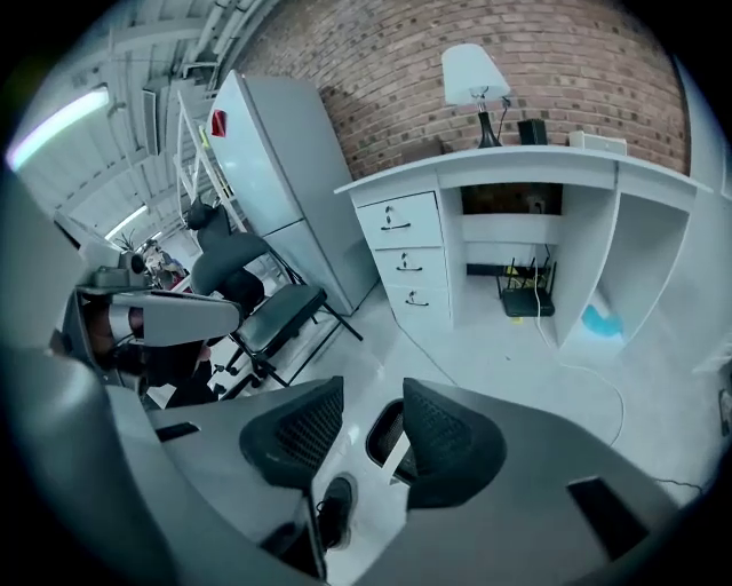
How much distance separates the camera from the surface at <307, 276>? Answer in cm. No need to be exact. about 104 centimetres
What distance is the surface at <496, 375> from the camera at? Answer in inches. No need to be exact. about 22 inches
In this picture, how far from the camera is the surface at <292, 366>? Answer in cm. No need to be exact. about 96 centimetres
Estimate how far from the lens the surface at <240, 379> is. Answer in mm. about 992 millimetres
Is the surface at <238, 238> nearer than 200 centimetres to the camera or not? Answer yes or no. yes
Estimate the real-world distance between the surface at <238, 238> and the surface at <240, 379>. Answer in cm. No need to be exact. about 96 centimetres
